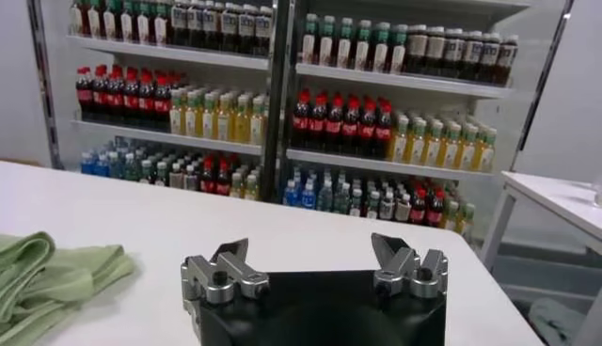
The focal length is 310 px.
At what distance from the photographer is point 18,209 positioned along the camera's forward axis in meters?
0.538

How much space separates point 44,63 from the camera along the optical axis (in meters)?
1.251

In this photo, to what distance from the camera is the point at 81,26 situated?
1304 millimetres

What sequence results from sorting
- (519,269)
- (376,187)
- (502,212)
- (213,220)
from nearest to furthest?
1. (213,220)
2. (502,212)
3. (376,187)
4. (519,269)

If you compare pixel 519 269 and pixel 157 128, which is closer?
pixel 157 128

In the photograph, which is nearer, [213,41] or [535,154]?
[213,41]

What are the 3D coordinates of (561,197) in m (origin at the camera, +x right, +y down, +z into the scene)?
(0.791, 0.059, 0.942)

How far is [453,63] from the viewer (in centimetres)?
124.7

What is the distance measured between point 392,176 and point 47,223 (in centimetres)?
139.3

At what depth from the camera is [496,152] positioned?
1.319 meters

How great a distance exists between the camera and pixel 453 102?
156.8cm

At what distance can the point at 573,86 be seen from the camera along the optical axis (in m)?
1.686

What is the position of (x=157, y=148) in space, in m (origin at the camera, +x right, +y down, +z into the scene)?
(-0.762, -0.159, 1.619)

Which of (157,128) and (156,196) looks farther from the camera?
(157,128)

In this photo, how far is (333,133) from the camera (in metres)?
1.338

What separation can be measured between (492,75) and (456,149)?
1.067ft

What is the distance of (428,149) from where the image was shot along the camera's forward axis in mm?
1316

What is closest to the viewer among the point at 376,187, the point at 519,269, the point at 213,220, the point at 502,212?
the point at 213,220

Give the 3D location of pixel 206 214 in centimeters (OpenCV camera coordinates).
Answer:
(-18.3, 6.9, 58.8)

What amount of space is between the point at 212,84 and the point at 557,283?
2.326 metres

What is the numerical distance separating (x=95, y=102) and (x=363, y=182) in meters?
1.293

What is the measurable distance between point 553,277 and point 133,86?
8.477 ft

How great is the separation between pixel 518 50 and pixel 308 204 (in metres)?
1.067
